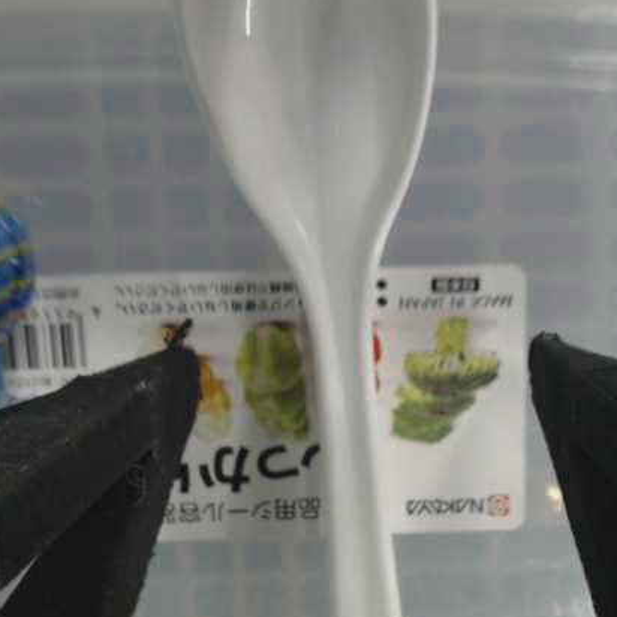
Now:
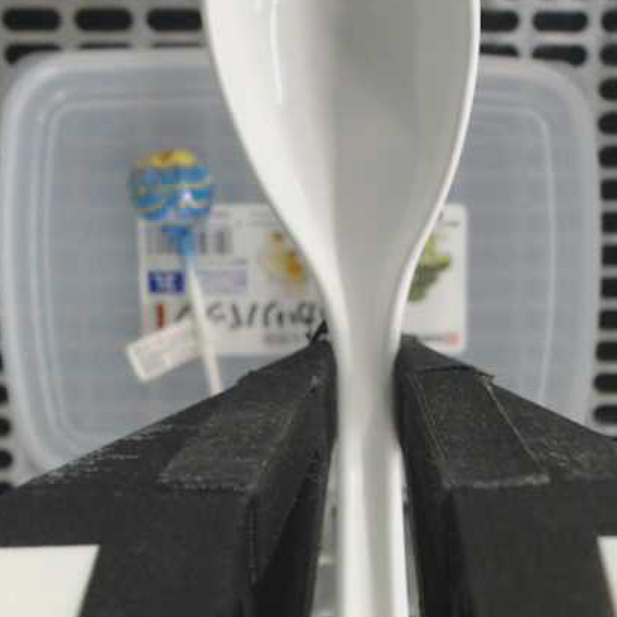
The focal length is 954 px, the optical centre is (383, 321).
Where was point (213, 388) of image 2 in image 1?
hidden
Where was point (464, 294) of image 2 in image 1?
[524, 429]
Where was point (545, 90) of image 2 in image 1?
out of view
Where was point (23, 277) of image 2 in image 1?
out of view
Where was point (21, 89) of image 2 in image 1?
out of view
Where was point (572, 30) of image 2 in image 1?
out of view
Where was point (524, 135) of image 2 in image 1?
out of view
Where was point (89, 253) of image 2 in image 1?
out of view
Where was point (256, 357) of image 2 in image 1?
hidden
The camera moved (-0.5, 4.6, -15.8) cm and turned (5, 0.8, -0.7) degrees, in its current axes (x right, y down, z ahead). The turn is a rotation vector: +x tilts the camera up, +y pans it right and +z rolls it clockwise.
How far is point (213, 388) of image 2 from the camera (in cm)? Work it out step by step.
Match in image 1: hidden, so can't triangulate
Estimated depth: about 32.8 cm
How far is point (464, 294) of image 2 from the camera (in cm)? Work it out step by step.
Match in image 1: (524, 429)
Lens distortion: small
Without the rotation = (524, 429) rotated by (-5, -0.8, 0.7) degrees = (510, 516)
Parallax in y = 516 - 294 = 222 px
Pixels from centre = 516 - 321 = 195 px
Depth = (focal length * move down - pixels from centre * move ahead) / parallax = (954 * 4.6 - 195 * (-15.8)) / 222 = (4388.4 - (-3081)) / 222 = 7469.4 / 222 = 33.6 cm
